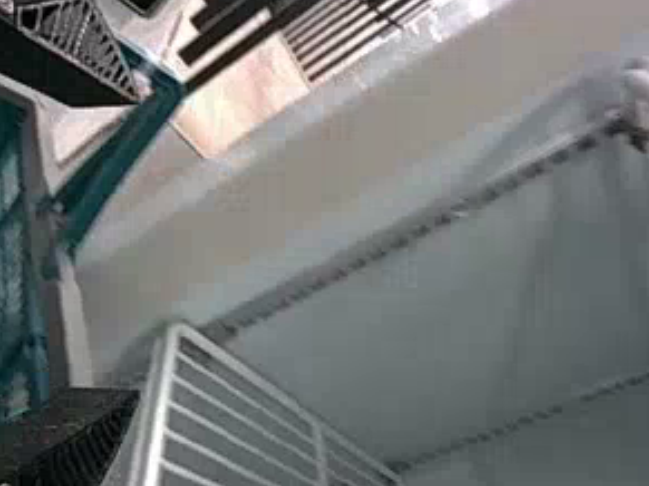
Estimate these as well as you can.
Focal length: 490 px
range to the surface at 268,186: 25.9 centimeters
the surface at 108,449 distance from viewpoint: 14.4 centimeters
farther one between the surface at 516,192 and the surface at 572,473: The surface at 572,473
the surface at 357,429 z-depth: 43.5 centimeters
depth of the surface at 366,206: 27.2 centimeters
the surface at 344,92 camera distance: 23.9 centimeters
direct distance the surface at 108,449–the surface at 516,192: 23.6 centimeters
